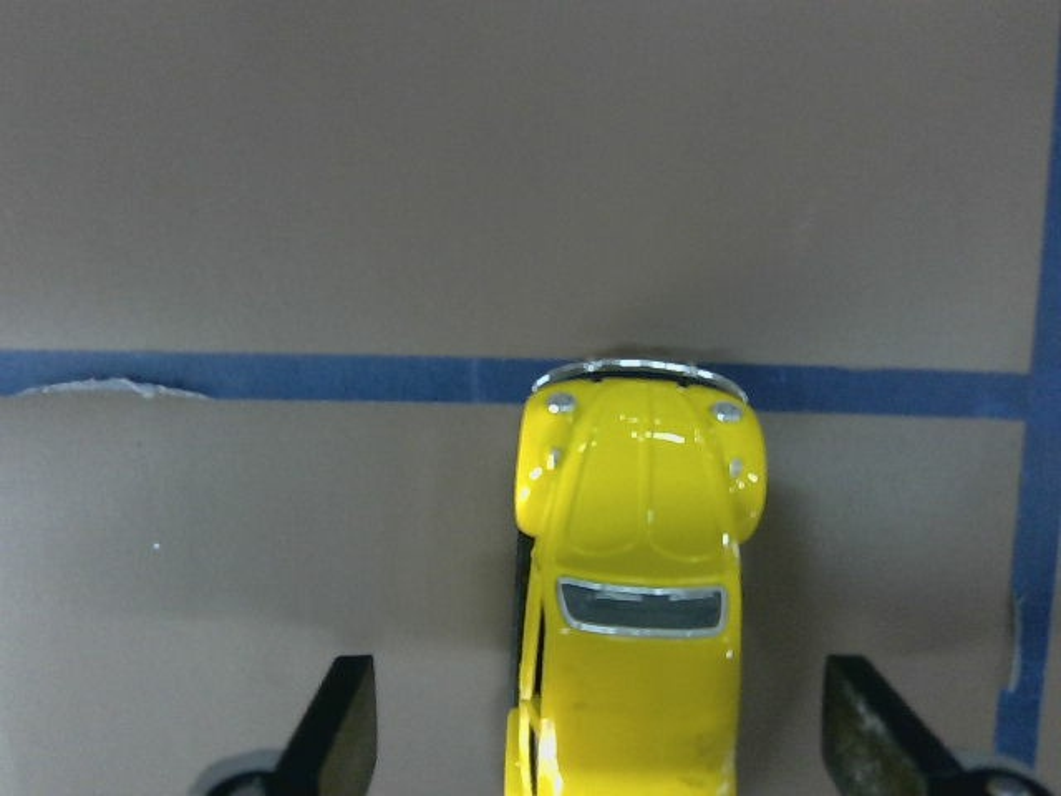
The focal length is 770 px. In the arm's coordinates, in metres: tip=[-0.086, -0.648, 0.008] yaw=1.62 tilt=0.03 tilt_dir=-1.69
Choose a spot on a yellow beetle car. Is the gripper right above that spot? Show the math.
Yellow beetle car: at (642, 455)
Going straight down, the gripper lands at: (594, 675)
Gap right in the picture ≈ 0.008 m
Gap up in the picture ≈ 0.050 m
Picture right, in the arm's axes = (cos(yaw), sin(yaw)) = (cos(1.62), sin(1.62)) = (-0.049, 0.999)
Picture up, in the arm's axes = (-sin(yaw), cos(yaw)) = (-0.999, -0.049)
Move = gap right * picture right + gap up * picture up = 0.008 * (-0.049, 0.999) + 0.050 * (-0.999, -0.049) = (-0.050, 0.006) m
Goal = tip + move = (-0.086, -0.648) + (-0.050, 0.006) = (-0.136, -0.642) m
Length of the move = sqrt((-0.050)^2 + 0.006^2) = 0.050 m
Lined up (within 0.02 m)? 0.050 >= 0.02, so no
